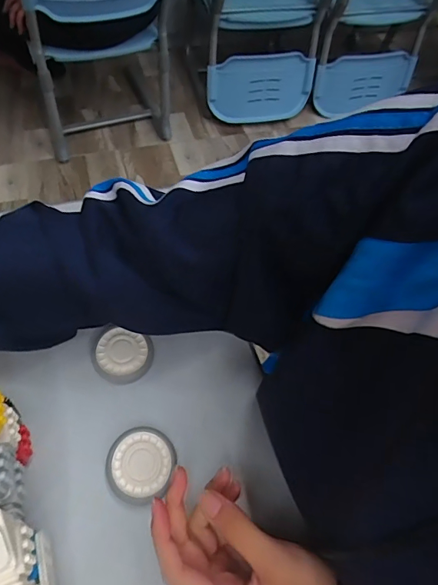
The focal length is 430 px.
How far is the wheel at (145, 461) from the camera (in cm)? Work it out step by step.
Edges: (141, 426), (141, 505)
Real span ≈ 6.7 cm
Span in the image = 505 − 426 = 79 px
Depth = focal length × real span ÷ span in the image = 430 × 6.7 ÷ 79 = 36.5 cm
